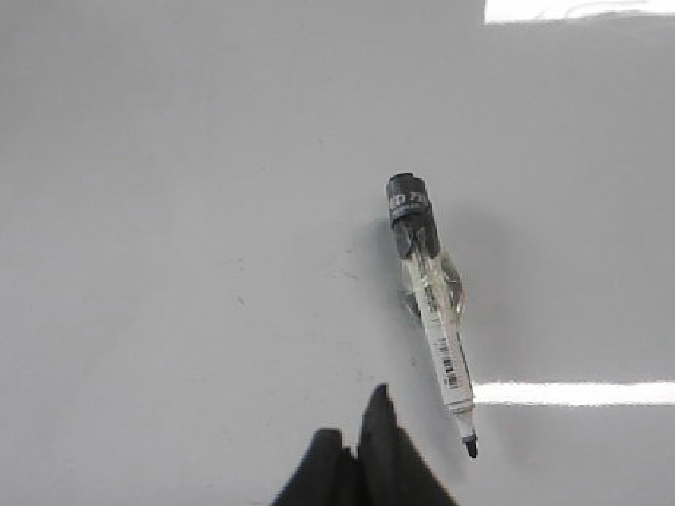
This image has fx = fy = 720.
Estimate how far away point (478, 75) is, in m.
0.382
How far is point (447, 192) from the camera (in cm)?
37.2
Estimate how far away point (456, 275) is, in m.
0.355
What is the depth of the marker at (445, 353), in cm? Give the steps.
Physical size ≈ 13.7 cm
Edges: (401, 175), (472, 457)
Size in pixels = √((472 − 401)² + (457 − 175)²) = 291 px
Distance from the camera = focal length × physical size ÷ size in pixels = 720 × 13.7 ÷ 291 = 33.9 cm
